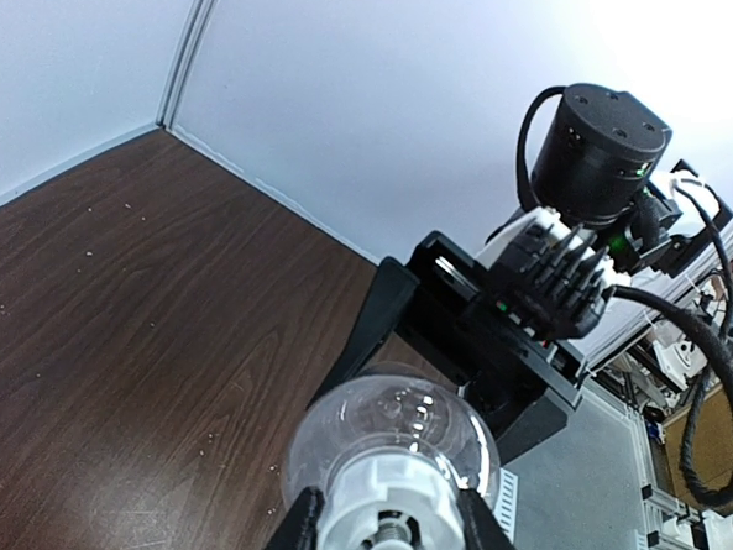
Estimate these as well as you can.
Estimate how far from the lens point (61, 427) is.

30.8 cm

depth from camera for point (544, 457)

59.2 cm

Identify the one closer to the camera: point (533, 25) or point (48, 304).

Point (48, 304)

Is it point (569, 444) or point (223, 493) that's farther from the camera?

Point (569, 444)

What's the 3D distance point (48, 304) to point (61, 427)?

14.9 cm

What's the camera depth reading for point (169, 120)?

74.4 cm

